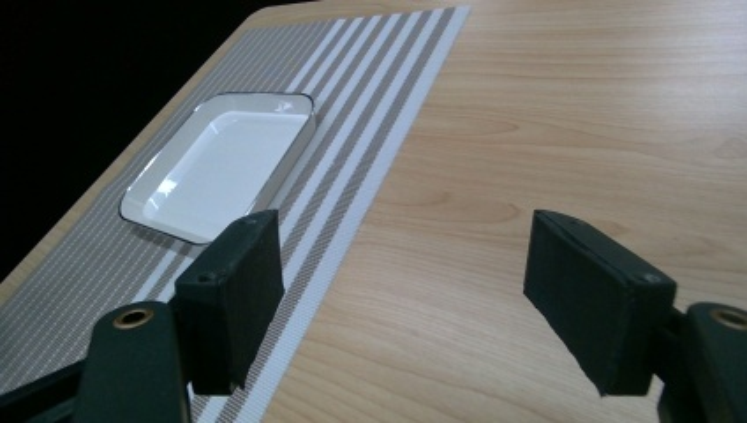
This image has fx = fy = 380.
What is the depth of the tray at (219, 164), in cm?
32.5
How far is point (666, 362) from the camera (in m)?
0.066
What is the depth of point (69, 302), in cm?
31.1
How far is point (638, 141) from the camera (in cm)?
20.7
